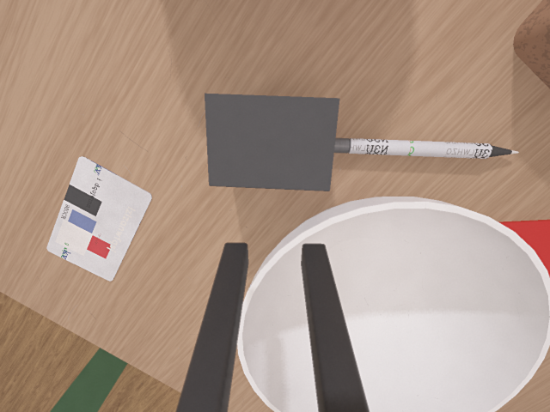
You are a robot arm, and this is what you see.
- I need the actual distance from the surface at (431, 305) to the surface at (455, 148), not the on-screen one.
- 11.2 centimetres
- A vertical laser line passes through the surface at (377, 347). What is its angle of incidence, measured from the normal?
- 48°
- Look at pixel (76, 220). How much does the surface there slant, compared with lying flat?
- 0°
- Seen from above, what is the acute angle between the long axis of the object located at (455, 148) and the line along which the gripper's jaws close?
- 1°
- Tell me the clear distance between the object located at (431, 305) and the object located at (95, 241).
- 9.5 centimetres
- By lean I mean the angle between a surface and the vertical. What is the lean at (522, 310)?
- 10°
